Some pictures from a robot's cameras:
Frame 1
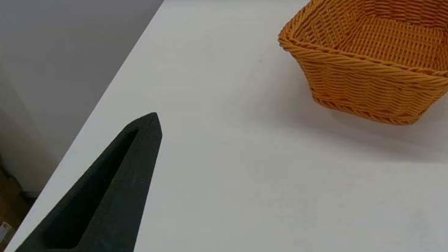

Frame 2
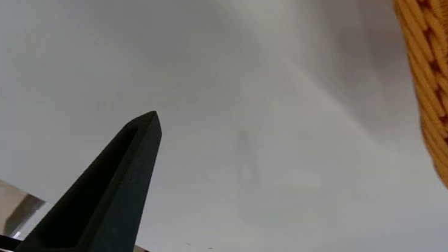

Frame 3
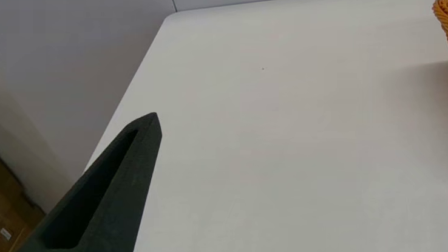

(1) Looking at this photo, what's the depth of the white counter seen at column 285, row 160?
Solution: around 397 mm
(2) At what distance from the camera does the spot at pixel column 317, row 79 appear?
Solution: around 487 mm
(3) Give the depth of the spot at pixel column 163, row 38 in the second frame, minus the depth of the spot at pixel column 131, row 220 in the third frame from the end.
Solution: 121 mm
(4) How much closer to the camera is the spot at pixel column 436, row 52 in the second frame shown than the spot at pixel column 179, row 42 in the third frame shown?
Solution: 479 mm
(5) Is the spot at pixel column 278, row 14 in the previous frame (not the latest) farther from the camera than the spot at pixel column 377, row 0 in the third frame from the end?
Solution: nope
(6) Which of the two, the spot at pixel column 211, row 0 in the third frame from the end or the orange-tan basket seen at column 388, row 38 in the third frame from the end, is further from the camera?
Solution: the spot at pixel column 211, row 0 in the third frame from the end
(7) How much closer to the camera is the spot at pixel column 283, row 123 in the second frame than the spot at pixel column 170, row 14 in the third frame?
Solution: 462 mm
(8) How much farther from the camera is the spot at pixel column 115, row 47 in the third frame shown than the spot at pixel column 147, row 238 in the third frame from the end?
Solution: 416 mm
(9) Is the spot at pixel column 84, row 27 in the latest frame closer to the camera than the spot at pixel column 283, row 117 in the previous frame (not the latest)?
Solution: nope
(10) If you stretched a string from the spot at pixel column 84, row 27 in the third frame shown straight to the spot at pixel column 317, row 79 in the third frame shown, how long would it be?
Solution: around 452 mm
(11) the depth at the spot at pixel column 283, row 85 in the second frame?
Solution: around 236 mm
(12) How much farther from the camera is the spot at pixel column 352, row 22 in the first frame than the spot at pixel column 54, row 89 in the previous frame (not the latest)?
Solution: 317 mm
